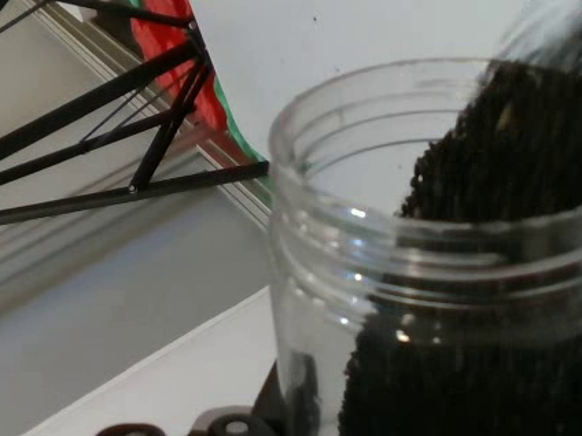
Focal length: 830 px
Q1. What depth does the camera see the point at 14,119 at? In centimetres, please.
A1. The point at 14,119 sits about 155.1 cm away.

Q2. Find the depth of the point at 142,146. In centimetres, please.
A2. 118.9 cm, roughly.

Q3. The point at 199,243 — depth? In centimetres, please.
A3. The point at 199,243 sits about 108.0 cm away.

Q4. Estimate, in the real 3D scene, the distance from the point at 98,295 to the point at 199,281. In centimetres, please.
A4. Roughly 14.1 cm.

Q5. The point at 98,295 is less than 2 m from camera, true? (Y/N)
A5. Y

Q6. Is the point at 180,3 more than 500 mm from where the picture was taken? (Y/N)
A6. Y

